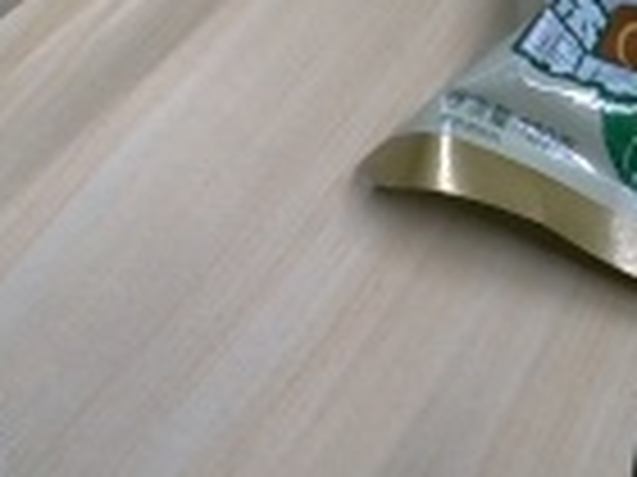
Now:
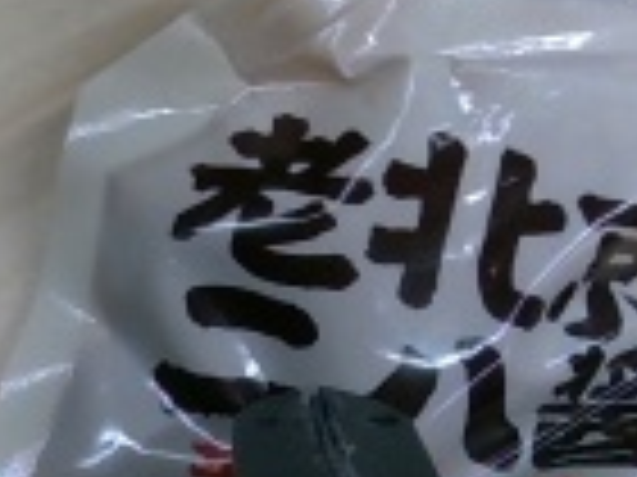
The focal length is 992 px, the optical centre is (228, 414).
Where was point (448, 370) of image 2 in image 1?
out of view
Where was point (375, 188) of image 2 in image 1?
out of view
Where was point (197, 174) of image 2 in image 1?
out of view
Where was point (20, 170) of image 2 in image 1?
out of view
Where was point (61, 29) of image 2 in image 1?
out of view
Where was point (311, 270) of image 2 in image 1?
out of view
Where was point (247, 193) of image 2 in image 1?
out of view
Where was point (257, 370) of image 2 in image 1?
out of view
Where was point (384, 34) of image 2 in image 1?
out of view
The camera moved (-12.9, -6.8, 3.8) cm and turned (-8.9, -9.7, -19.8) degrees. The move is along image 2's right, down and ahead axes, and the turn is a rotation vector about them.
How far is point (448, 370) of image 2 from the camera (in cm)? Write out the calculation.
Same point in image 1: out of view, so can't triangulate
Depth by eye ≈ 9.6 cm
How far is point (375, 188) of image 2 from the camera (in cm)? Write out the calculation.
Same point in image 1: out of view, so can't triangulate
Depth by eye ≈ 10.0 cm
